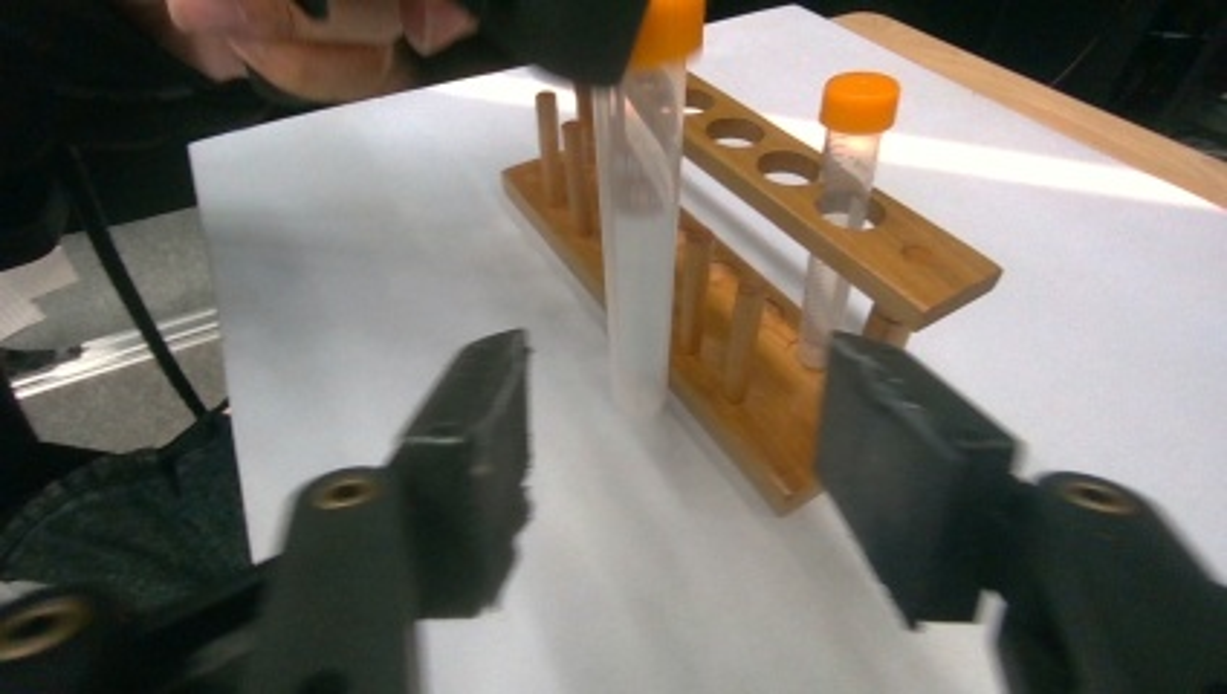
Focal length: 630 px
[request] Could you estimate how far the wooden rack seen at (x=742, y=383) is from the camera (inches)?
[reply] 9.1 inches
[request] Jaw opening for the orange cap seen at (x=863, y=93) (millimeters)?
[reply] 19 millimeters
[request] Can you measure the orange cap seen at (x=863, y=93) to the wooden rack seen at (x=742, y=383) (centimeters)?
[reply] 10.4 centimeters
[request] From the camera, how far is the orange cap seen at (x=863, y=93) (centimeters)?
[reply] 17.6 centimeters
